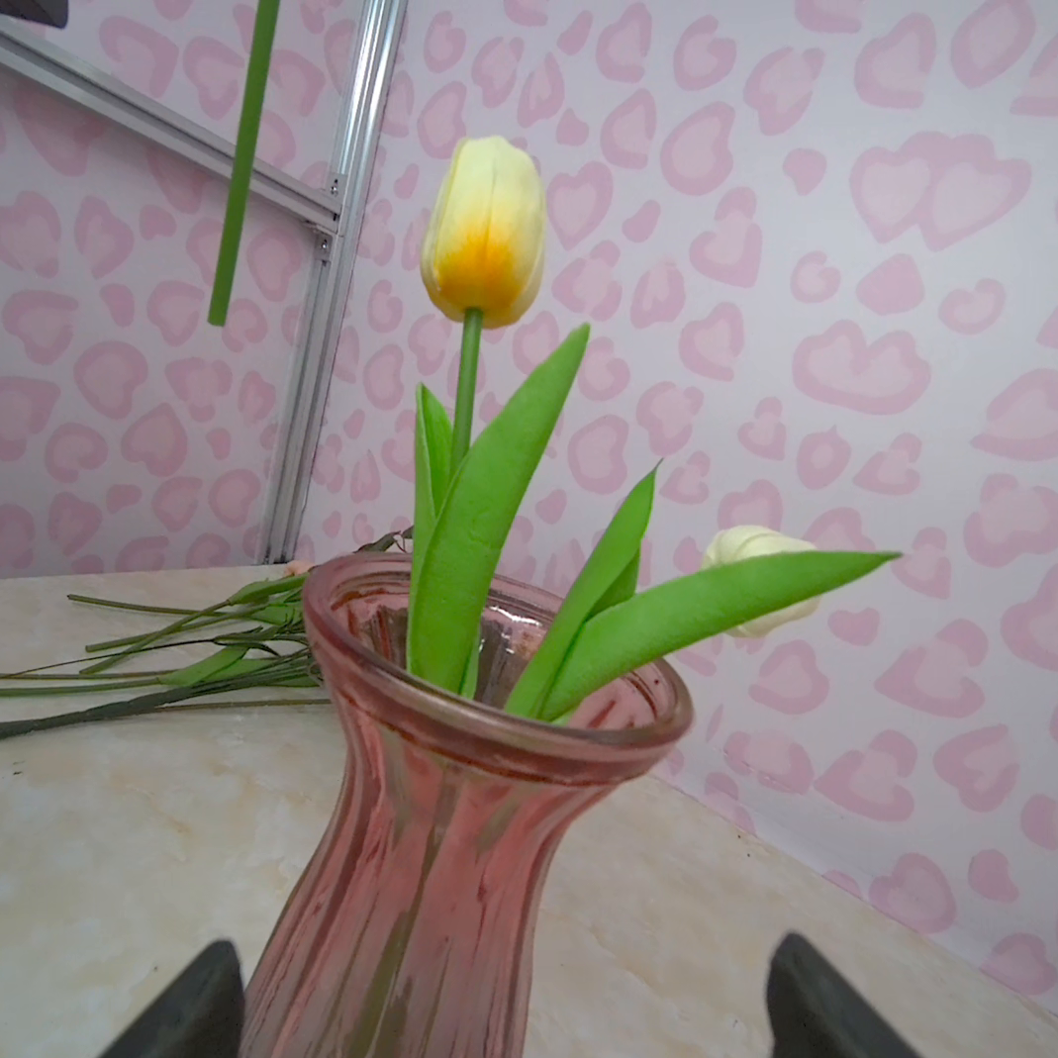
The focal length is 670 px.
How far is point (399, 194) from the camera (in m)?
0.778
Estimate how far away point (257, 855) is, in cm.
37.7
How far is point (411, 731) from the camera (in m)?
0.127
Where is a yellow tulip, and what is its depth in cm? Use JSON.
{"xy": [485, 236], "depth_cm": 17.2}
